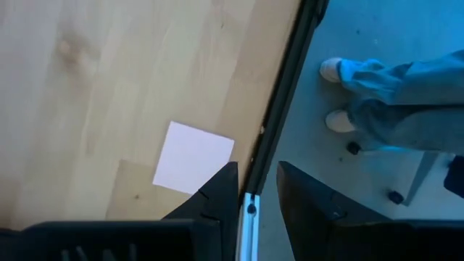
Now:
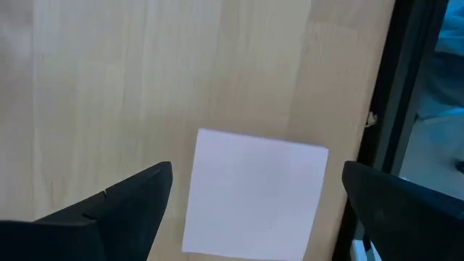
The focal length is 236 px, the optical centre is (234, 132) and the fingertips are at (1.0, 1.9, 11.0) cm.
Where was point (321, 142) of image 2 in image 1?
[232, 137]
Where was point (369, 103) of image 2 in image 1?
[261, 121]
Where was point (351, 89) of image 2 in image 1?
[252, 113]
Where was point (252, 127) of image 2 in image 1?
[198, 124]
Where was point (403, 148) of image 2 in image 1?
[275, 146]
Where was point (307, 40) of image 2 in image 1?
[230, 86]
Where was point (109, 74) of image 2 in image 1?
[132, 88]
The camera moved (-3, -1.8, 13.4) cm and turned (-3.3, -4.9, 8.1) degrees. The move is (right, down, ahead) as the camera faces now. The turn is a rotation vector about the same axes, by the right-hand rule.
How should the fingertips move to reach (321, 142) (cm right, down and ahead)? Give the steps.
In image 1: (232, 137)
Lens distortion: small
Corrected for the turn = (232, 137) rotated by (3.3, 4.9, -8.1) degrees = (252, 122)
Shift in x = 252 - 321 = -69 px
Pixels from centre = 252 - 234 = 18 px
Depth = (focal length * move right - pixels from centre * move ahead) / shift = (236 * (-3) - 18 * 13.4) / (-69) = (-708 - 241.2) / (-69) = -949.2 / (-69) = 13.8 cm
Right of the camera = (x - centre x) * depth / focal length = (321 - 234) * 13.8 / 236 = 5.1 cm
Down from the camera = (y - centre y) * depth / focal length = (142 - 132) * 13.8 / 236 = 0.6 cm
Offset = (right, down, depth) - fingertips = (5.1, 0.6, 13.8) - (1.0, 1.9, 11.0) = (4.1, -1.3, 2.8) cm
If I closed now, would that point be between the fingertips? no
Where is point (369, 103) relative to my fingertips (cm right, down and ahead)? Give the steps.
In image 1: (261, 121)
Lens distortion: small
Corrected for the turn = (261, 121) rotated by (3.3, 4.9, -8.1) degrees = (279, 102)
Shift in x = 279 - 369 = -90 px
Pixels from centre = 279 - 234 = 45 px
Depth = (focal length * move right - pixels from centre * move ahead) / shift = (236 * (-3) - 45 * 13.4) / (-90) = (-708 - 603) / (-90) = -1311 / (-90) = 14.6 cm
Right of the camera = (x - centre x) * depth / focal length = (369 - 234) * 14.6 / 236 = 8.4 cm
Down from the camera = (y - centre y) * depth / focal length = (103 - 132) * 14.6 / 236 = -1.8 cm
Offset = (right, down, depth) - fingertips = (8.4, -1.8, 14.6) - (1.0, 1.9, 11.0) = (7.4, -3.7, 3.6) cm
If I closed now, would that point be between the fingertips? no
